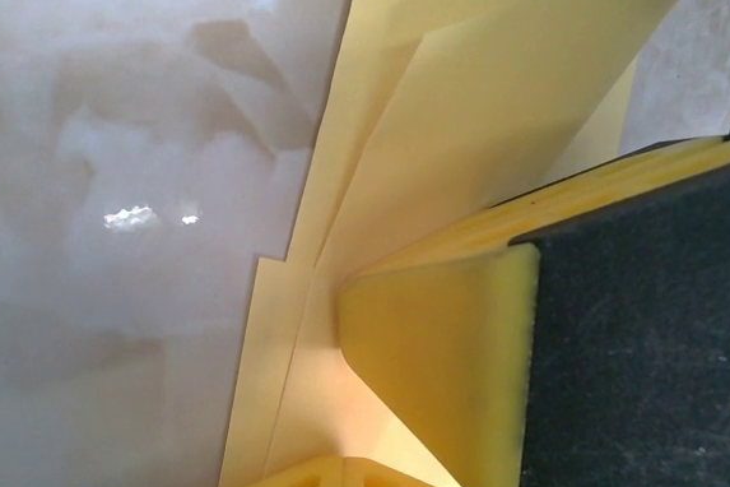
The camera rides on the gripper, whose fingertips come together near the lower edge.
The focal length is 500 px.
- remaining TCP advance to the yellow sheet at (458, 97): 3.9 centimeters.
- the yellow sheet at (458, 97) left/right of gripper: Right.
